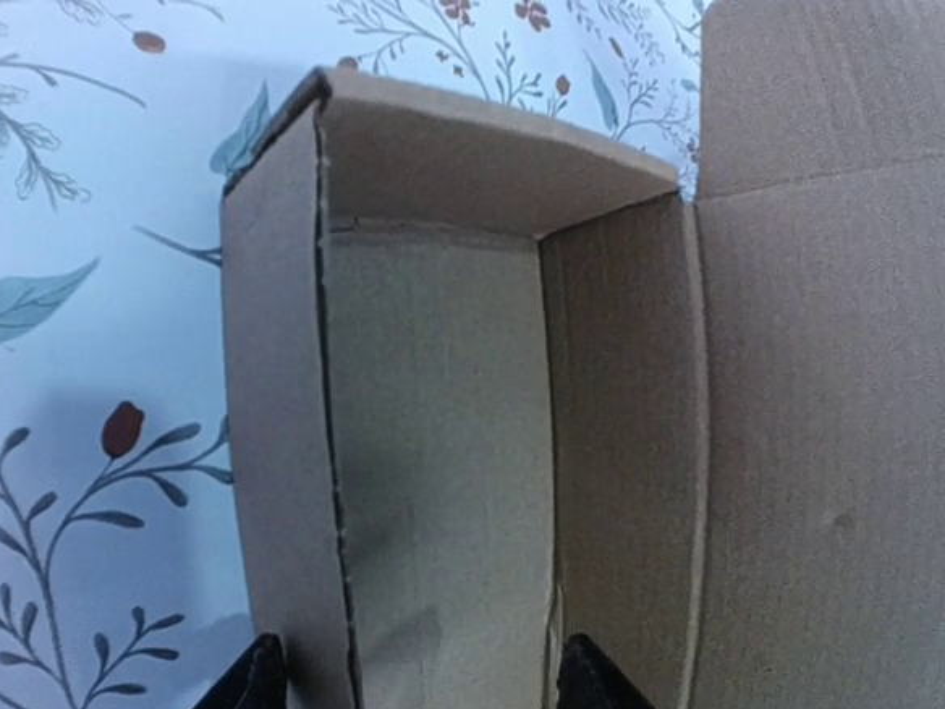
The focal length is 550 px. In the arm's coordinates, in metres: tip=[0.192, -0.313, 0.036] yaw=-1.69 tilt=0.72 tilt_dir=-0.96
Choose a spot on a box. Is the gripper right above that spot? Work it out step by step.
Box: at (529, 420)
Where the gripper would land: (350, 612)
Gap right in the picture ≈ 0.056 m
Gap up in the picture ≈ 0.043 m
Picture right, in the arm's axes = (cos(yaw), sin(yaw)) = (cos(-1.69), sin(-1.69)) = (-0.119, -0.993)
Picture up, in the arm's axes = (-sin(yaw), cos(yaw)) = (0.993, -0.119)
Move = gap right × picture right + gap up × picture up = 0.056 × (-0.119, -0.993) + 0.043 × (0.993, -0.119) = (0.036, -0.061) m
New position = tip + move = (0.192, -0.313) + (0.036, -0.061) = (0.228, -0.374) m
Distance to move = √(0.036² + (-0.061)²) = 0.071 m
Lined up (within 0.02 m)? 0.071 ≥ 0.02, so no
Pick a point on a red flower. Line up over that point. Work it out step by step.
Red flower: at (123, 428)
Where the gripper would land: (350, 612)
Gap right in the picture ≈ -0.046 m
Gap up in the picture ≈ 0.043 m
Picture right, in the arm's axes = (cos(yaw), sin(yaw)) = (cos(-1.69), sin(-1.69)) = (-0.119, -0.993)
Picture up, in the arm's axes = (-sin(yaw), cos(yaw)) = (0.993, -0.119)
Move = gap right × picture right + gap up × picture up = -0.046 × (-0.119, -0.993) + 0.043 × (0.993, -0.119) = (0.048, 0.041) m
New position = tip + move = (0.192, -0.313) + (0.048, 0.041) = (0.240, -0.272) m
Distance to move = √(0.048² + 0.041²) = 0.063 m
Already lined up (within 0.02 m)? 0.063 ≥ 0.02, so no
